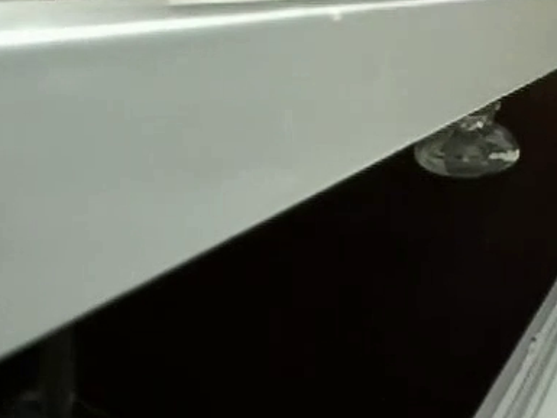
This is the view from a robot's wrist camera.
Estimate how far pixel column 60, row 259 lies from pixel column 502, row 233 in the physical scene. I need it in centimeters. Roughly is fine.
approximately 153 cm
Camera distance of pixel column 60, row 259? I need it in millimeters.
approximately 127 mm
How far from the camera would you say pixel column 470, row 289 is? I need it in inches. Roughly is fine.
approximately 65 in
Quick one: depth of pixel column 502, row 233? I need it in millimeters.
approximately 1620 mm
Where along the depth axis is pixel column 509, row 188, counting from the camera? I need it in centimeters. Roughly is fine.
approximately 160 cm
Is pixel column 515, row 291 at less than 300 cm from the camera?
yes
